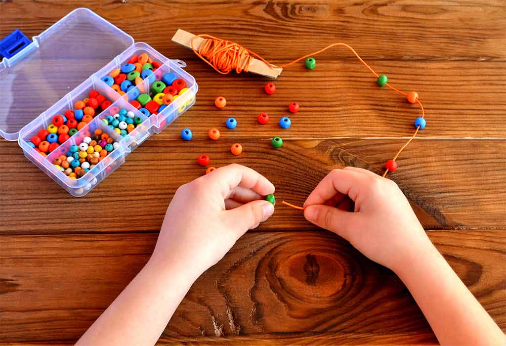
In camera coordinates, the flat wooden stick spool has a depth of 660 mm.
Physically, the flat wooden stick spool is about 100 mm in length.
